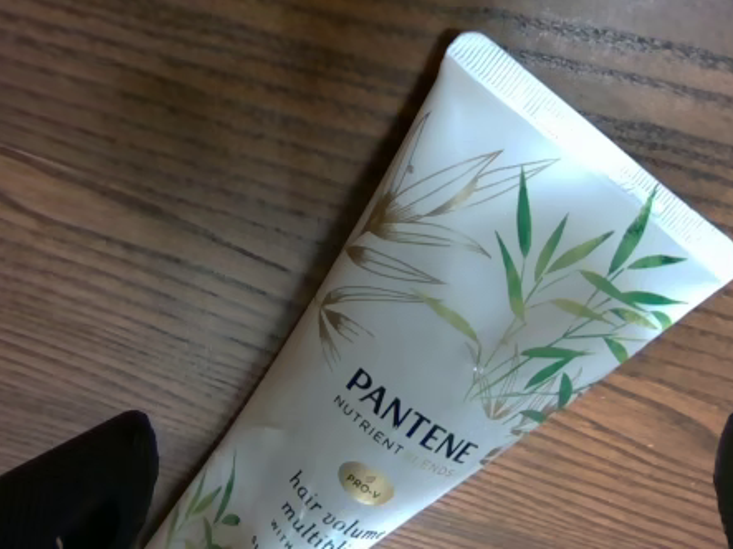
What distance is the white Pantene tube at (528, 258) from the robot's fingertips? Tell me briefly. The distance from the fingertips to the white Pantene tube at (528, 258) is 4.1cm.
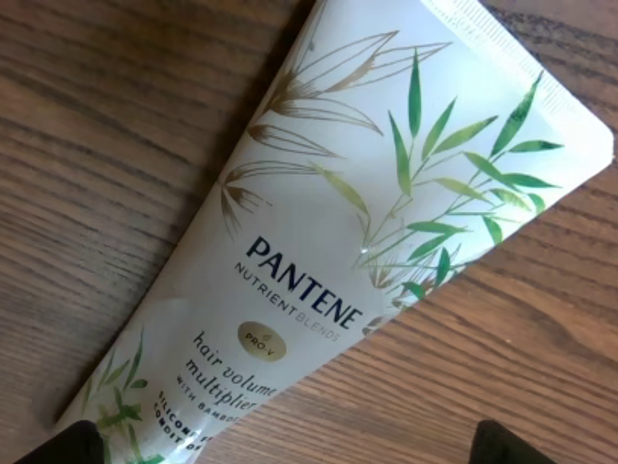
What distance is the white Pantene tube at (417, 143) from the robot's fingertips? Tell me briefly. The distance from the fingertips to the white Pantene tube at (417, 143) is 7.2cm.
